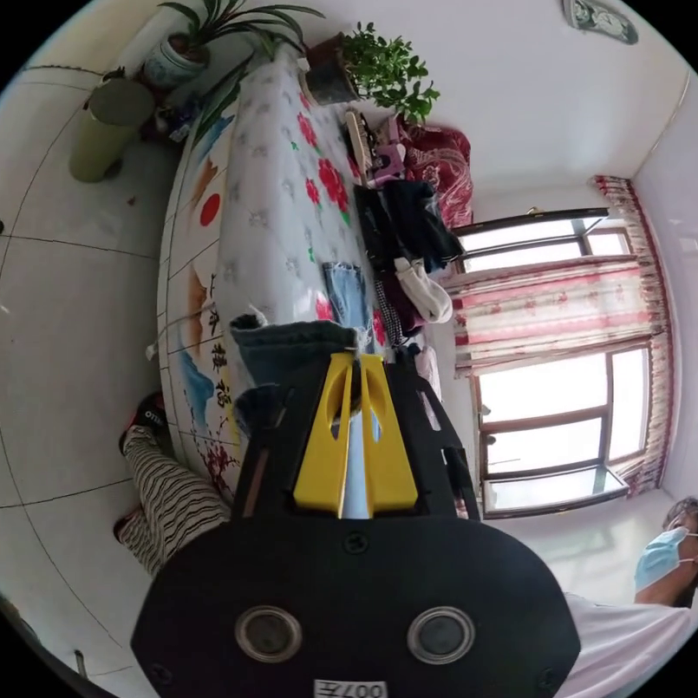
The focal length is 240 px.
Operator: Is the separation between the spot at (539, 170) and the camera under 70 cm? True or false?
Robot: False.
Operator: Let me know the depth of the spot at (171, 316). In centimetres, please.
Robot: 57.5 cm.
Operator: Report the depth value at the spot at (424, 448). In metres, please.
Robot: 0.073 m.
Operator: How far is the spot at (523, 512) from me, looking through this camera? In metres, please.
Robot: 1.438 m.
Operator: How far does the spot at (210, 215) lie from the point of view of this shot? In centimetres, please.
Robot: 48.6 cm.
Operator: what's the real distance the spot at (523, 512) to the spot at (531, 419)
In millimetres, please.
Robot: 904 mm.
